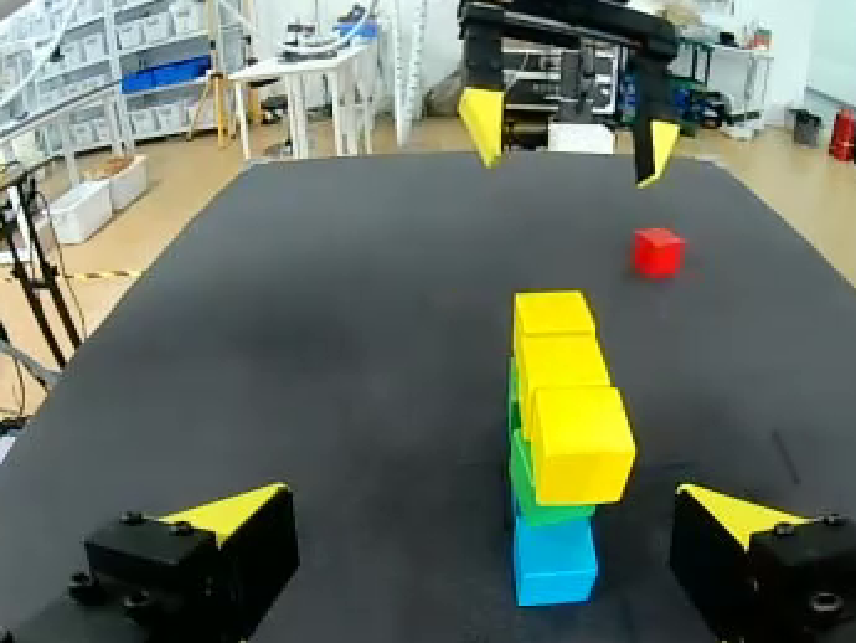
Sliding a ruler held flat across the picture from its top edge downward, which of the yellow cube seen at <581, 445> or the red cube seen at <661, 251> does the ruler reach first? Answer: The red cube.
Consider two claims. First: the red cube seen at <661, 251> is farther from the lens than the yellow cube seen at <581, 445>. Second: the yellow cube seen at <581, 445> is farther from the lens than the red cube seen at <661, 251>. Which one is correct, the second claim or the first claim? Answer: The first claim.
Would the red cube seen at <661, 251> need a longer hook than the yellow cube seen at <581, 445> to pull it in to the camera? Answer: Yes.
